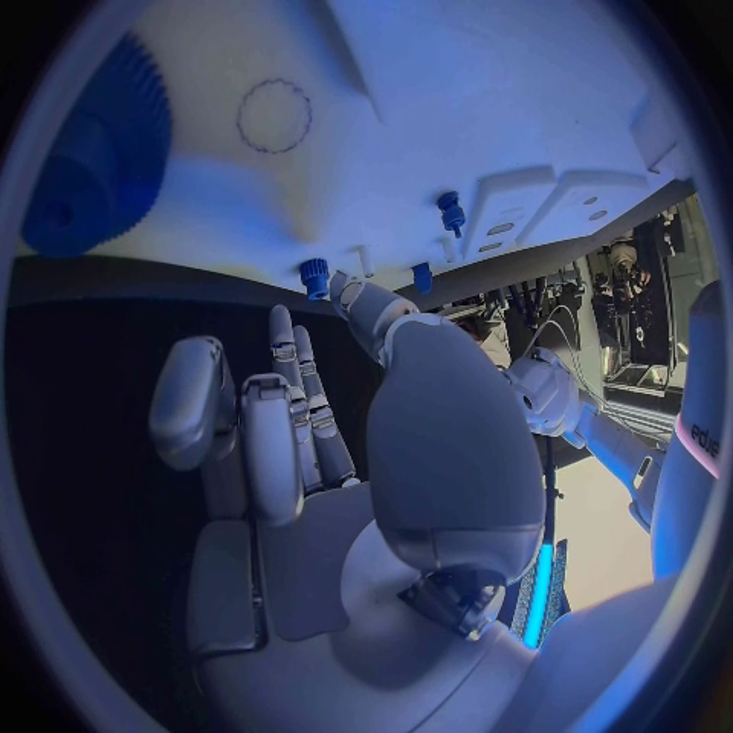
1. how far between the point at <300, 260> and the blue knob @ <316, 275>
1.6 cm
2. Is the blue knob @ <316, 275> nearer than 8 cm to the camera or not?
nope
3. What distance separates the point at <300, 260> from the camera?
14.4 cm
4. In terms of depth, which comes first from the camera: the point at <518, 238> or the point at <414, 164>?
the point at <414, 164>
5. What's the range from the camera to the point at <252, 223>?
9.0 cm
6. Now find how far the point at <385, 159> is from the point at <304, 228>.
5.7 cm
7. Compute the depth of the point at <304, 228> in camera coordinates.
10.9 cm
